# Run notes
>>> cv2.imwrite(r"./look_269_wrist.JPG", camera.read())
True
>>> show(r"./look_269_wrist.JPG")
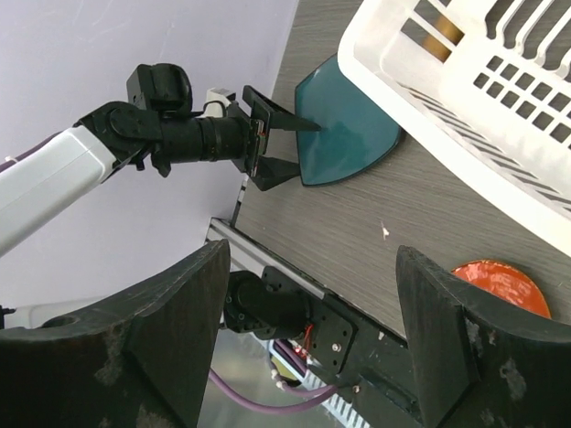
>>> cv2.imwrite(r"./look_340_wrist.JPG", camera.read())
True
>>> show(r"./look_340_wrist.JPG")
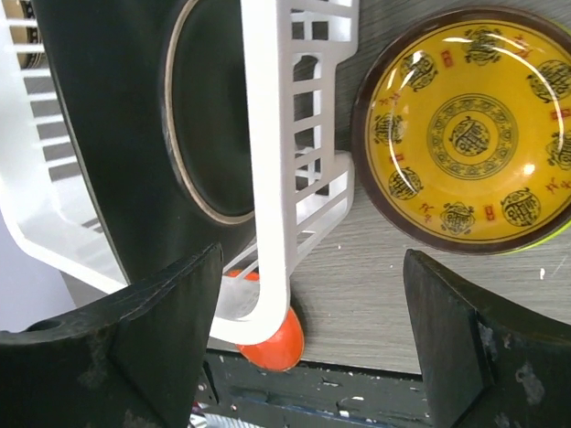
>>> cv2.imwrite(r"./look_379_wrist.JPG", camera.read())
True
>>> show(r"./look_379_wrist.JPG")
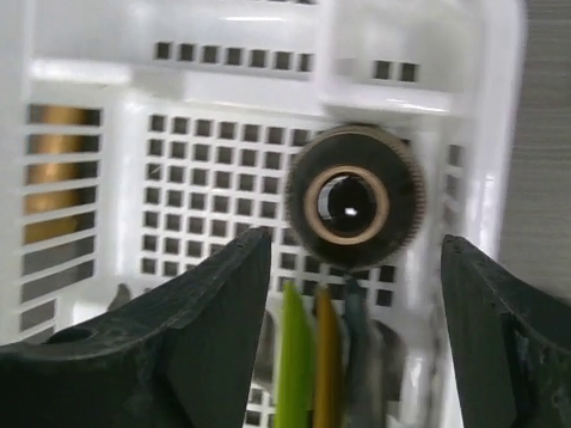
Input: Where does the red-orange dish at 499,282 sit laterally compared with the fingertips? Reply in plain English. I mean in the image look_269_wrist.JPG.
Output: To be in line with the red-orange dish at 499,282, the fingertips should slide 16.5 cm to the right.
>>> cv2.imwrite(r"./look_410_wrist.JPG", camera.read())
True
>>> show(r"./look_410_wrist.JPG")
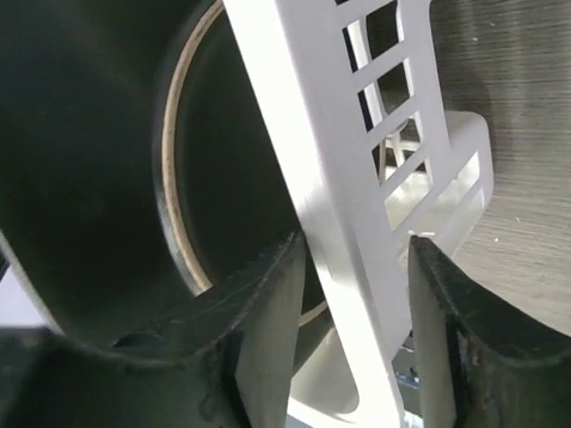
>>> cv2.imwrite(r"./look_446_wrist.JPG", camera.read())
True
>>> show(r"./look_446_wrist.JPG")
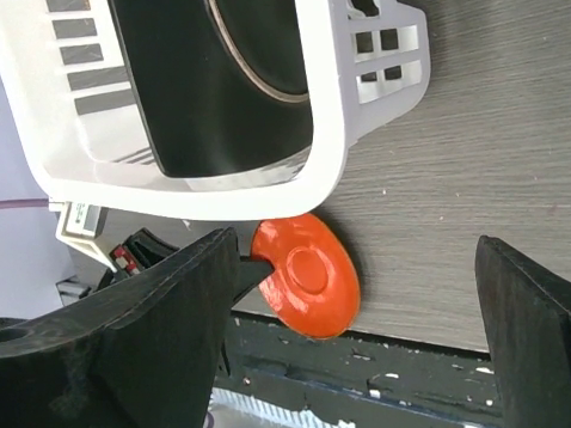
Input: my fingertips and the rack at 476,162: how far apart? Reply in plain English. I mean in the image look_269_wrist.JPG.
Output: Distance from the fingertips to the rack at 476,162: 14.8 cm.
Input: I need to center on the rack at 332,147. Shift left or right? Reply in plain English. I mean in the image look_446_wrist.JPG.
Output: In the photo, the rack at 332,147 is found to the left of the gripper.
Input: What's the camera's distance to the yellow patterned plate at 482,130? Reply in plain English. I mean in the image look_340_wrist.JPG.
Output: The distance between the lens and the yellow patterned plate at 482,130 is 24.5 cm.
